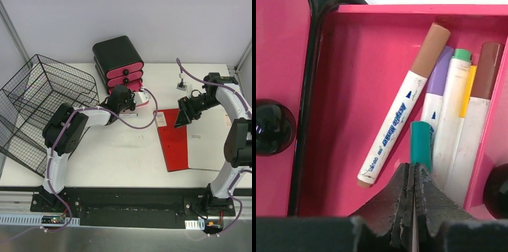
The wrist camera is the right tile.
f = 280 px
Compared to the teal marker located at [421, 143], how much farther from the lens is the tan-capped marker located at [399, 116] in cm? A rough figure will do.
3
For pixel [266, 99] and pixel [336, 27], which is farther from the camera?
pixel [336, 27]
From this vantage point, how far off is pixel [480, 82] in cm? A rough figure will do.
13
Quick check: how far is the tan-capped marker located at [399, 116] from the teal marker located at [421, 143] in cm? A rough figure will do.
3
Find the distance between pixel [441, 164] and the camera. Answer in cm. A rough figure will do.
14
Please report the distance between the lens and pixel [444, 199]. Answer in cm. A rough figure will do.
9
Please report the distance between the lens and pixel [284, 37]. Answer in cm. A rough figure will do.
17
